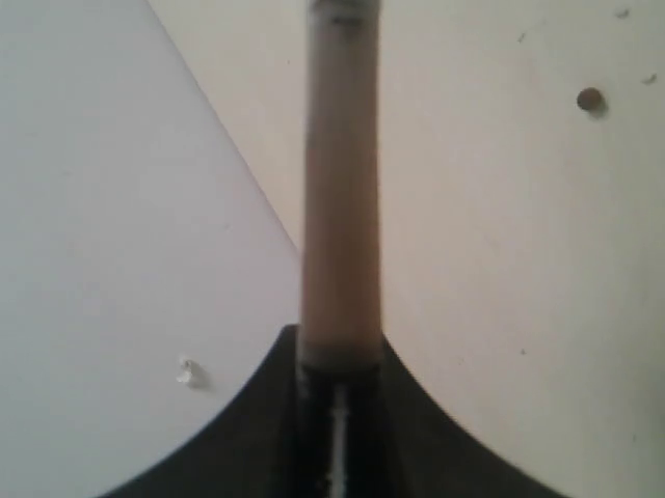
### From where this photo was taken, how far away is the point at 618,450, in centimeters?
approximately 26.3cm

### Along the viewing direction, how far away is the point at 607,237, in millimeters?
approximately 206mm

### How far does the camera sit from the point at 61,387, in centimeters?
approximately 32.0cm

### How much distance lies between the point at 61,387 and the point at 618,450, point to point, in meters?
approximately 0.318m

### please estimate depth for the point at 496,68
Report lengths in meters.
approximately 0.206m

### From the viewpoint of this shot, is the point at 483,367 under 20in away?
yes

